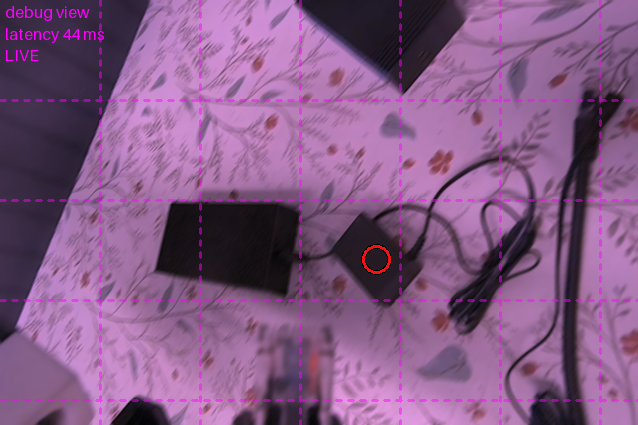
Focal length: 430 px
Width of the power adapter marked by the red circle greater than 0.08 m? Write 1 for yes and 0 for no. 0
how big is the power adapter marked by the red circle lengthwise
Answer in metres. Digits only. 0.053
